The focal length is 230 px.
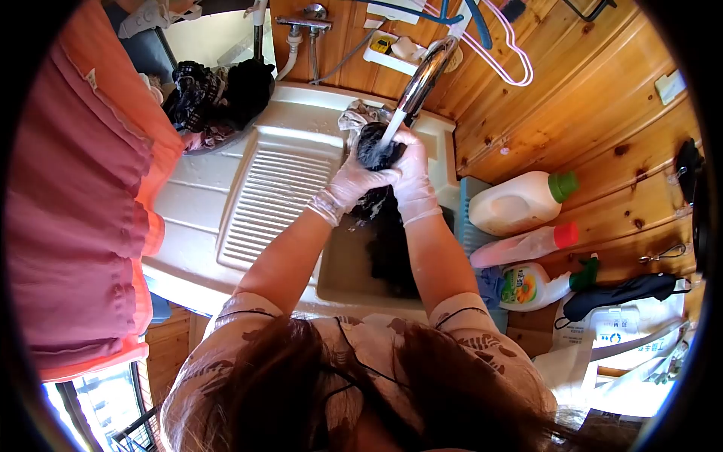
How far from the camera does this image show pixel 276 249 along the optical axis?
0.324 meters

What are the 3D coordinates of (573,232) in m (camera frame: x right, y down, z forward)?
(0.377, 0.019, 0.269)

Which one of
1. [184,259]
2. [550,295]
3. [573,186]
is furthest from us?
[184,259]

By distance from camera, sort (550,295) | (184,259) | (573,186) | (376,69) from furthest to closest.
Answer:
(376,69) > (184,259) > (550,295) > (573,186)

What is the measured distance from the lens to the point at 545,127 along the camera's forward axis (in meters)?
0.305

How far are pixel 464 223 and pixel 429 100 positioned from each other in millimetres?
369

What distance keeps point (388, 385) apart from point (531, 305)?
413 millimetres

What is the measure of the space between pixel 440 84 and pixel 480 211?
0.354 meters

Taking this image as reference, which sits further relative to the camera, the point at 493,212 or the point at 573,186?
the point at 493,212

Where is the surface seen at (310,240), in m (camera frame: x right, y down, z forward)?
(-0.069, 0.029, 0.338)

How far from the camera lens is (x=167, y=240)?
437 millimetres

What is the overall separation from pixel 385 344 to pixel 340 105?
579 mm

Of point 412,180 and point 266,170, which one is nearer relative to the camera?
point 412,180

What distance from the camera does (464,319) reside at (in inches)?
10.27

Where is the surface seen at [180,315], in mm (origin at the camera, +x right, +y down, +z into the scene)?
(-999, 531, 950)

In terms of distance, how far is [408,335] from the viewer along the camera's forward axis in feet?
0.838

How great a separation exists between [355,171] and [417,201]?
0.360ft

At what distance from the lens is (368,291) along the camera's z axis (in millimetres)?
648

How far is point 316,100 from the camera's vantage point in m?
0.564

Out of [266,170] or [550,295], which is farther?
[266,170]

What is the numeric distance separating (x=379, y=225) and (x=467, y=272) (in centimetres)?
38.4

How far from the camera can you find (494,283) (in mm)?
477

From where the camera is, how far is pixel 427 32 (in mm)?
352
